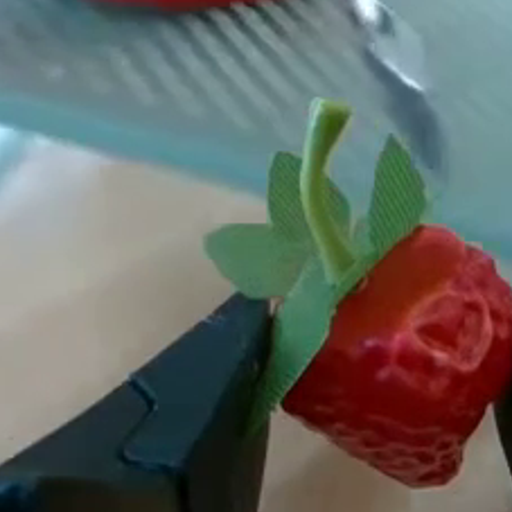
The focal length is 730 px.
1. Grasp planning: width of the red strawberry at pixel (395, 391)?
Approximately 2.2 centimeters
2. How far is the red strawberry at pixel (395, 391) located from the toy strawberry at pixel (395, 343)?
Approximately 0.6 centimeters
